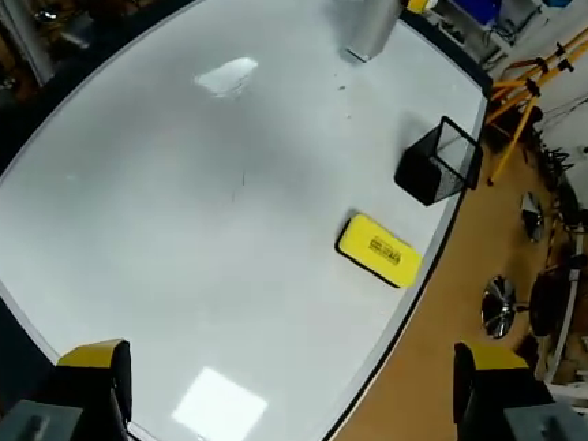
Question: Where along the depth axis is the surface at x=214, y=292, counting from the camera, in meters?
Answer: About 0.308 meters.

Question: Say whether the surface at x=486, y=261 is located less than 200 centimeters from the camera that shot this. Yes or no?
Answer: Yes.

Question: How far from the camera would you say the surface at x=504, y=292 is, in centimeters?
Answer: About 134.9 centimeters.

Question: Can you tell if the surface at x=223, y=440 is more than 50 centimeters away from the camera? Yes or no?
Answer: No.

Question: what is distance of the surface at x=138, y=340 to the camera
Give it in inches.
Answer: About 10.8 inches.

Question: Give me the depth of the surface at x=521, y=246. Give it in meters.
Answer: About 1.495 meters.

